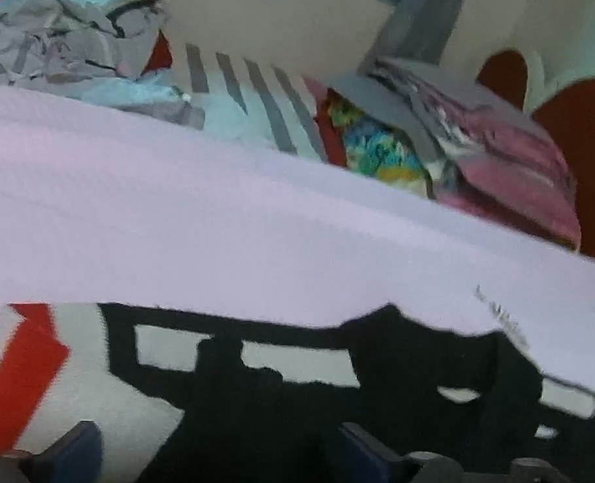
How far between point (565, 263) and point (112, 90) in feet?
2.786

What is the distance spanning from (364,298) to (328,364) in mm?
69

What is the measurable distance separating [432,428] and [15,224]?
24.1cm

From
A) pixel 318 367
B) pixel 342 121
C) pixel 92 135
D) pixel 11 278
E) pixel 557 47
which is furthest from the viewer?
pixel 557 47

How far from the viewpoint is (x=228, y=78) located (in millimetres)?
1398

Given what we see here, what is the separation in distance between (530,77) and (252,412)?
1.779 m

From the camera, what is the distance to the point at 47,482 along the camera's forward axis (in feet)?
0.290

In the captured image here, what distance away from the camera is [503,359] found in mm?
303

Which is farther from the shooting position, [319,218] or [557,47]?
[557,47]

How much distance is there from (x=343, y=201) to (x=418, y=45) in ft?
5.211

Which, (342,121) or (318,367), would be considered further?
(342,121)

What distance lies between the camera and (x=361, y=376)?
0.790 ft

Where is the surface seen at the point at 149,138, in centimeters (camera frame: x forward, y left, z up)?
(34.1, 10.6, 7.8)

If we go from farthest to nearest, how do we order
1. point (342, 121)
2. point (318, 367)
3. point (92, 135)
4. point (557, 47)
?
point (557, 47) → point (342, 121) → point (92, 135) → point (318, 367)

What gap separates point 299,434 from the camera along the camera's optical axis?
19.1cm

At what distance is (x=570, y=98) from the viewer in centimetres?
139.4

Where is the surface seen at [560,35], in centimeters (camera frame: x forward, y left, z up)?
(155.3, -100.9, 81.4)

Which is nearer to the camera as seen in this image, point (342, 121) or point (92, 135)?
point (92, 135)

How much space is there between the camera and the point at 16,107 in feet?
1.020

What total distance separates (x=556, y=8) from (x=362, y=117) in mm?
1110

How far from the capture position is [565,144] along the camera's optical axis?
1387 millimetres

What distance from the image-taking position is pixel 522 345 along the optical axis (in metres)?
0.339

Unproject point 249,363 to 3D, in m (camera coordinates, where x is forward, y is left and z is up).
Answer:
(0.215, 0.021, -0.055)
